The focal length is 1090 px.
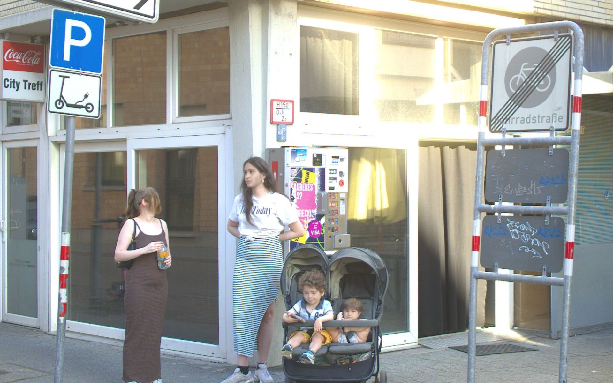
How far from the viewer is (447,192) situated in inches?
426

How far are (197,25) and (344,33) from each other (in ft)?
4.33

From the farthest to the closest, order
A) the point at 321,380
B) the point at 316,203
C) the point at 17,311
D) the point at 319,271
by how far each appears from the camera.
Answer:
1. the point at 17,311
2. the point at 316,203
3. the point at 319,271
4. the point at 321,380

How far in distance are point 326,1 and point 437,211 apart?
8.52 feet

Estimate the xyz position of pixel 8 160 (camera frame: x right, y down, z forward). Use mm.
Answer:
(-3271, -301, 12087)

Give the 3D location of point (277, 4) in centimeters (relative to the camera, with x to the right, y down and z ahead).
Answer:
(-22, -148, 889)

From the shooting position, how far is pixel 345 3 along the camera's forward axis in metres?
9.20

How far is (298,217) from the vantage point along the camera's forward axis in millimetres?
8386

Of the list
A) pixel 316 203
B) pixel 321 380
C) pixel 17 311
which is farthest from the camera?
pixel 17 311

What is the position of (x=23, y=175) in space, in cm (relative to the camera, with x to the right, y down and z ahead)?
(-309, -13, 1202)

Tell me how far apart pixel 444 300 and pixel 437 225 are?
72 cm

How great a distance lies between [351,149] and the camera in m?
9.64

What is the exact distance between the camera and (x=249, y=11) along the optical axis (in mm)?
8934

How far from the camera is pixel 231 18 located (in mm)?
9490

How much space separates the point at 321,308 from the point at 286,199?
1201mm

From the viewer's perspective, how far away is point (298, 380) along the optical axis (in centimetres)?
743

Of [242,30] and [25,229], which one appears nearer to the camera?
[242,30]

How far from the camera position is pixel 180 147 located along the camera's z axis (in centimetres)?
983

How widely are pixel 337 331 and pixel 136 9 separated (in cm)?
276

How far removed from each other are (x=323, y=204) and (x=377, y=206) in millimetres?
4942

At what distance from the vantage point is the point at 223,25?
9.60m

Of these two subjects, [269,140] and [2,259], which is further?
[2,259]

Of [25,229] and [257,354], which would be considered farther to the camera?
[25,229]
